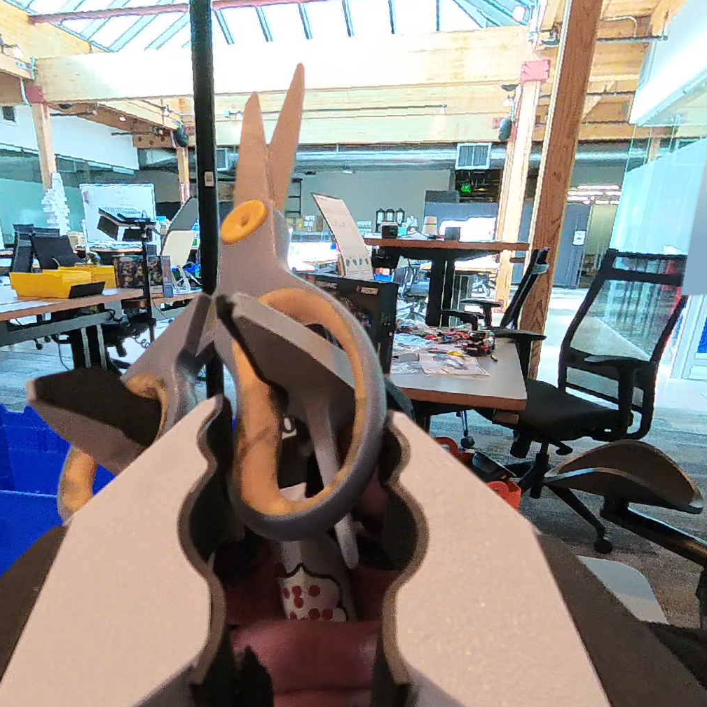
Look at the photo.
**Please tell me the depth of the point at 698,419 as seen from the camera. Use a full sentence.**
Relative to the camera, the point at 698,419 sits at a depth of 150 inches.

**Report the point-to-point distance between the point at 356,343 and the point at 365,431. Use a full sentence.**
As the crow flies, the point at 356,343 to the point at 365,431 is 1 inch.

**The point at 356,343 is less than 3 inches from camera, true? Write 1 for yes and 0 for no.**
0

**Find out if the point at 65,585 is farther than 4 inches from the camera
Write 1 for yes and 0 for no.**
0

**Tell me the distance between the point at 85,586 and the point at 203,125. Use a full sentence.**
distance from the point at 85,586 to the point at 203,125 is roughly 58 inches

**distance camera the point at 695,584
Use a full sentence.**
From the viewpoint of this photo, the point at 695,584 is 73 inches away.

**Looking at this photo, what's the depth of the point at 203,125? Use a full sentence.**
The depth at the point at 203,125 is 56 inches.

